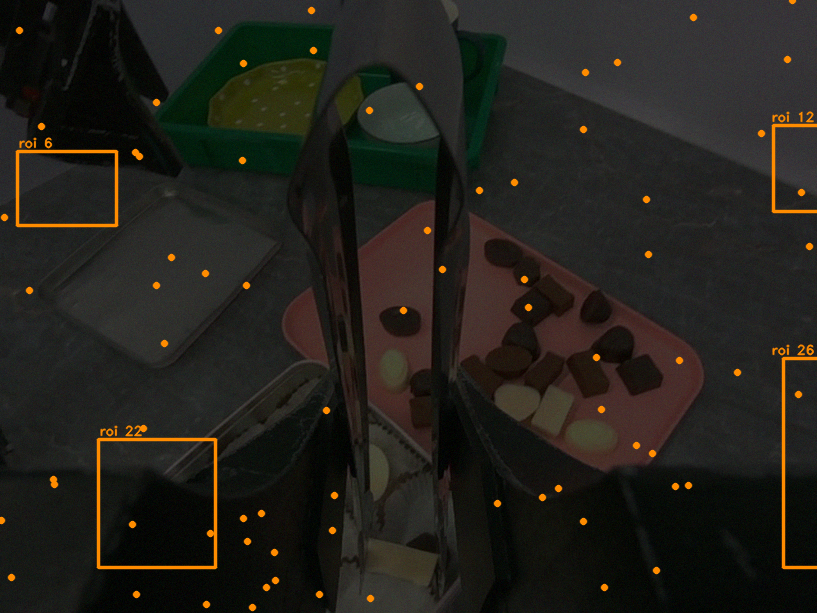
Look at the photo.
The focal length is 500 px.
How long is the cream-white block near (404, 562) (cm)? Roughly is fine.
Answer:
Looks like 4 cm.
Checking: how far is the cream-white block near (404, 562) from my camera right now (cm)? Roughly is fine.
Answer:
About 25 cm.
